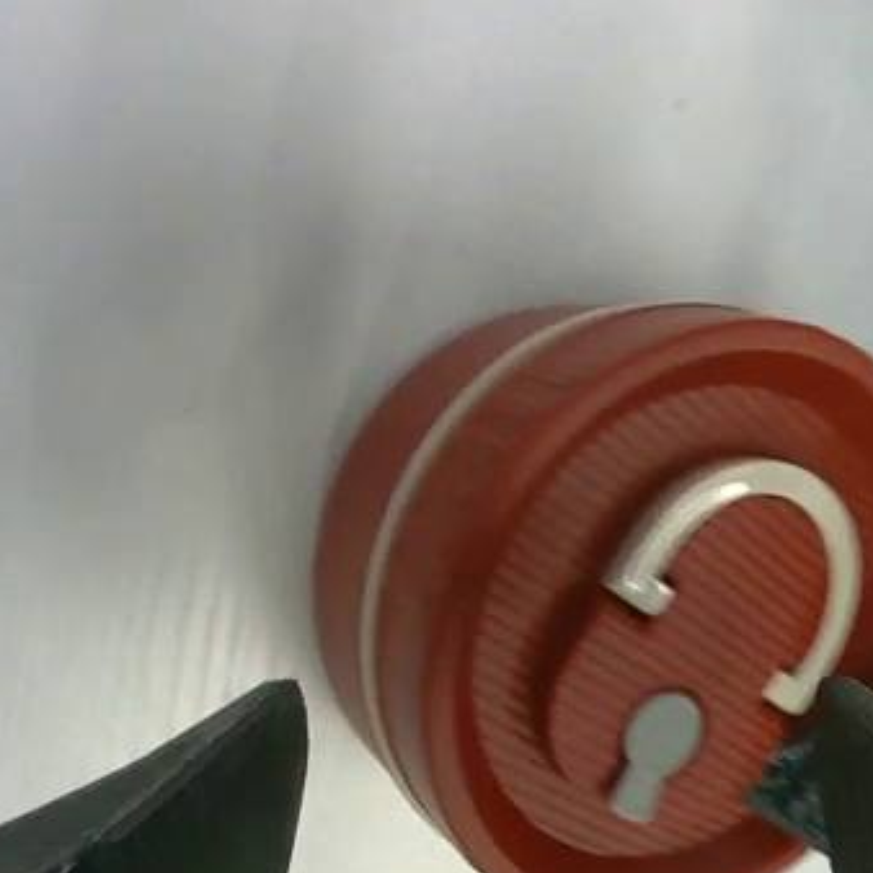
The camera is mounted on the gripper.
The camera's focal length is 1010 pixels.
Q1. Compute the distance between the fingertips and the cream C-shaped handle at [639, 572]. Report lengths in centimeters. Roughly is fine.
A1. Around 3 cm

